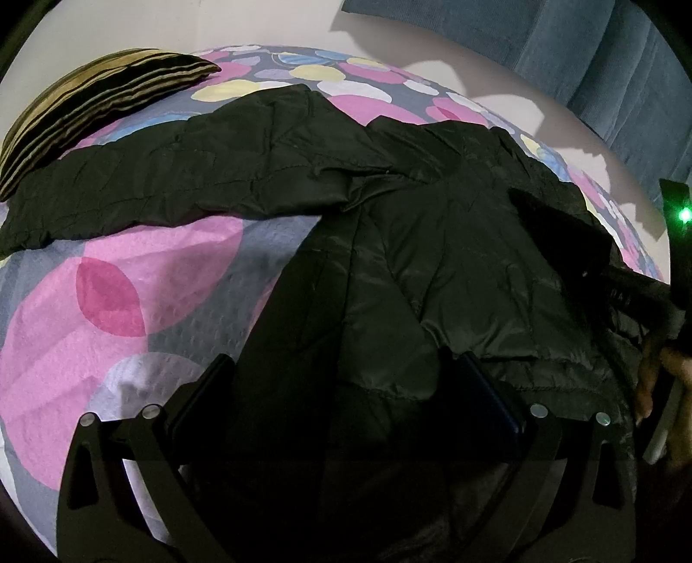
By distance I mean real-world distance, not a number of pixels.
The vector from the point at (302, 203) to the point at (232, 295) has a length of 6 centimetres.
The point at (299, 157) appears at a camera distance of 16 centimetres.
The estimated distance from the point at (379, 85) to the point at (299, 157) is 38 centimetres.
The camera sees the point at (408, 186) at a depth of 17 centimetres.
